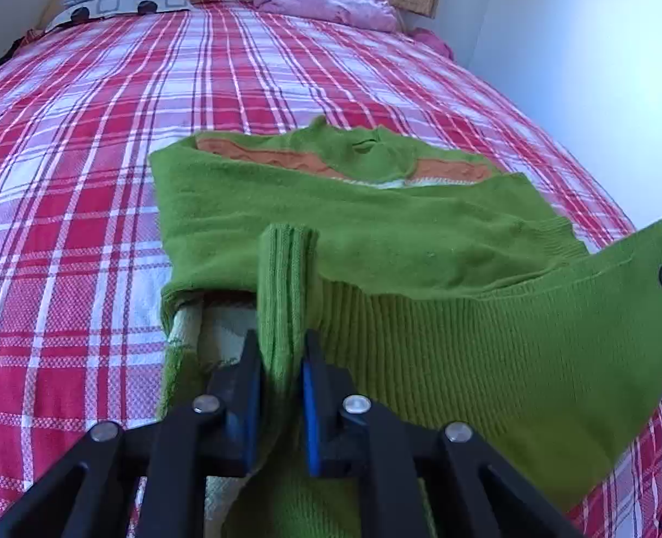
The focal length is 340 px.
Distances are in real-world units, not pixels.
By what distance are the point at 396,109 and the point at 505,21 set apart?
1765 mm

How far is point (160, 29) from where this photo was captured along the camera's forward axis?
0.576m

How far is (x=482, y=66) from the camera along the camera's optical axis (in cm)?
158.7

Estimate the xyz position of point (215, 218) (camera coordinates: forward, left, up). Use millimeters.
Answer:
(187, 68, 30)

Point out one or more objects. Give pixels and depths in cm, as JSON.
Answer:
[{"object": "green knit sweater", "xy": [345, 231], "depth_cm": 21.3}]

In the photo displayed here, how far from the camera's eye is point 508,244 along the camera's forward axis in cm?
24.5

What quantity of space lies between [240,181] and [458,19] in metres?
1.925

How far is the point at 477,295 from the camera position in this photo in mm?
198

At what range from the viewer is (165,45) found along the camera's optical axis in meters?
0.478

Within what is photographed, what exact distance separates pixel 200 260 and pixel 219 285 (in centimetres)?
2.1

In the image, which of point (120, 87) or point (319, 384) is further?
point (120, 87)

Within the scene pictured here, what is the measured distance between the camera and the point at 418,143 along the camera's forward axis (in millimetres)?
343

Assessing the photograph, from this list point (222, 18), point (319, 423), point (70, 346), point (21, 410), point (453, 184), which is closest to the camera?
point (319, 423)

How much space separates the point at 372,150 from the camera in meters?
0.304

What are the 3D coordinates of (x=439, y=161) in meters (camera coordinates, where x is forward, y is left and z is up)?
(0.328, -0.117, 0.111)

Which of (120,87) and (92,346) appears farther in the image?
(120,87)

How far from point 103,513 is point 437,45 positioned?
1722 millimetres

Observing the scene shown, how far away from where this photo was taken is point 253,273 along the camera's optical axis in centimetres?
15.5
